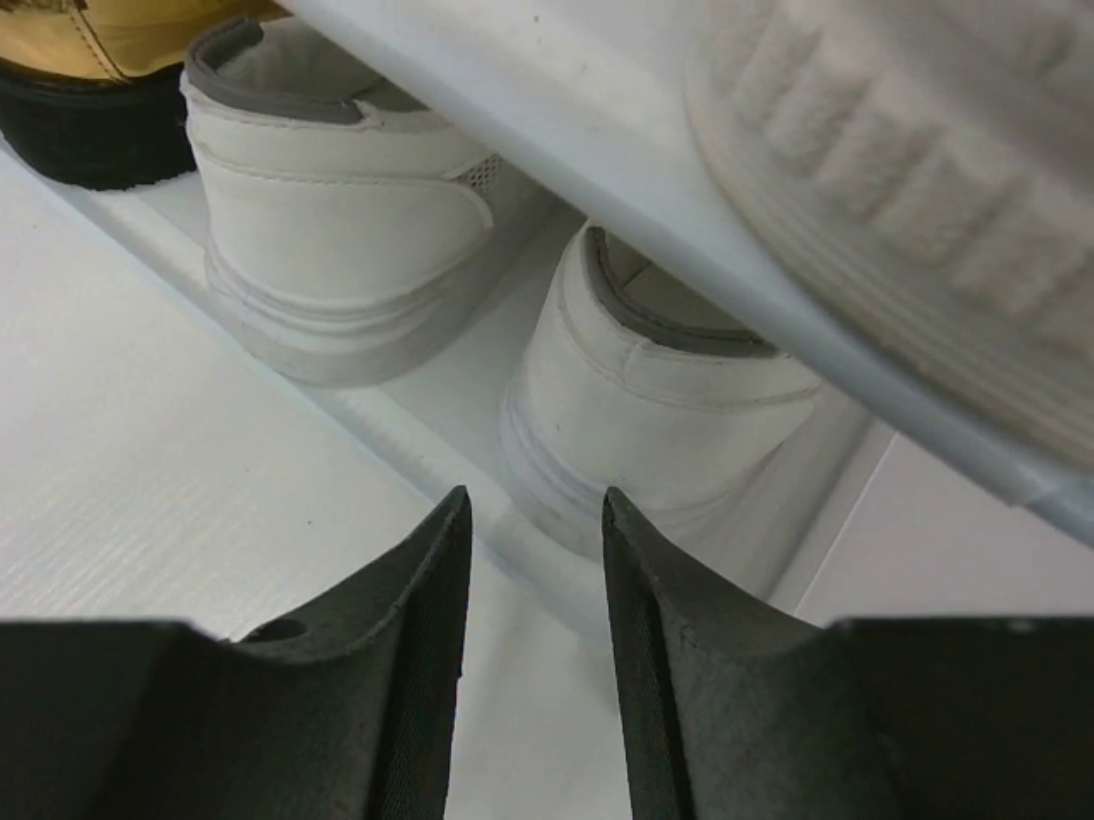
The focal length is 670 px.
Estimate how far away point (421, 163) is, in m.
0.147
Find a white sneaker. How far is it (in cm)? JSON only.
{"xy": [370, 222], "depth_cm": 15.2}
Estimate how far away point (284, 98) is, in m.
0.132
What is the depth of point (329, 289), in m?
0.163
